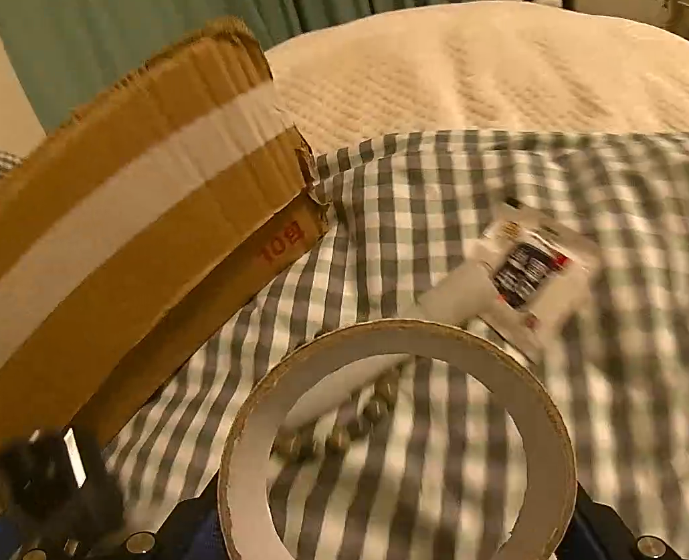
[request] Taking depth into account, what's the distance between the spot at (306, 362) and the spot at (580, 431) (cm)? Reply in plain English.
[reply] Around 12.1 cm, point to point.
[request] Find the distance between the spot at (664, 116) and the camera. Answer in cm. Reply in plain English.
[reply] It's 25.4 cm away.
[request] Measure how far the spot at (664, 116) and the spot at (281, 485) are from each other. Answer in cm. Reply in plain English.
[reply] Roughly 39.1 cm in a straight line.
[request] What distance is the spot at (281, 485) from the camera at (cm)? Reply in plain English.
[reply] Approximately 16.6 cm.
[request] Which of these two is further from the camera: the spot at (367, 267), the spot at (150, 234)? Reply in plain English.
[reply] The spot at (367, 267) is the farther one.
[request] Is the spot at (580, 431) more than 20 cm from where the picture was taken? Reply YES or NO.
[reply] NO
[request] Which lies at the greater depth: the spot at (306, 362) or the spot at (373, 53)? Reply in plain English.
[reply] The spot at (373, 53), I'd say.
